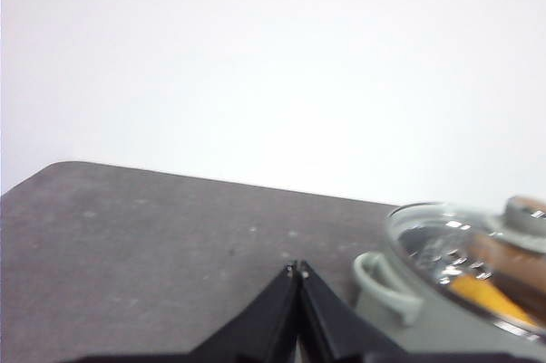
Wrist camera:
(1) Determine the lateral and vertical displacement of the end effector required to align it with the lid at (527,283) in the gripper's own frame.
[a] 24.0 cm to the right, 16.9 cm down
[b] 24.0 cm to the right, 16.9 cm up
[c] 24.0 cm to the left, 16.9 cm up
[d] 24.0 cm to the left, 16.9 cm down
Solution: a
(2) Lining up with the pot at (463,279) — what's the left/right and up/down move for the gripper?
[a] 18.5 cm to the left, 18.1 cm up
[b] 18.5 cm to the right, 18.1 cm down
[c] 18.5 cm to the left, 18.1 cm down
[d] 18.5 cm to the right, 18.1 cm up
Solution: b
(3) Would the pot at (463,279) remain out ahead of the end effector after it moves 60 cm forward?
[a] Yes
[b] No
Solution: b
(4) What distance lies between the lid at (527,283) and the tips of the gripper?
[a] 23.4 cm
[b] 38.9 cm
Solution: b
